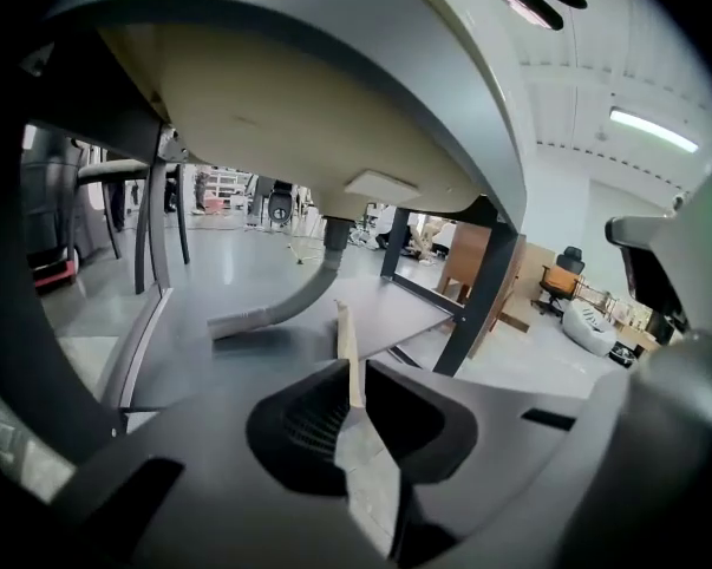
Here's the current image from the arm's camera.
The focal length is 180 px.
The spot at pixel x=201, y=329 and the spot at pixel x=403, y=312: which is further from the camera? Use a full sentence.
Between the spot at pixel x=201, y=329 and the spot at pixel x=403, y=312, the one lying at greater depth is the spot at pixel x=403, y=312.
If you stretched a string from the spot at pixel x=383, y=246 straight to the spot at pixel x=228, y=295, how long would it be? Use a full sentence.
Measured point to point, the spot at pixel x=383, y=246 and the spot at pixel x=228, y=295 are 201.7 centimetres apart.
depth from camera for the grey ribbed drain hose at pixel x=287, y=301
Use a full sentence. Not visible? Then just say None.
In this image, the depth of the grey ribbed drain hose at pixel x=287, y=301 is roughly 26.3 centimetres.
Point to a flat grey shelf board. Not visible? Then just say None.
x=410, y=314
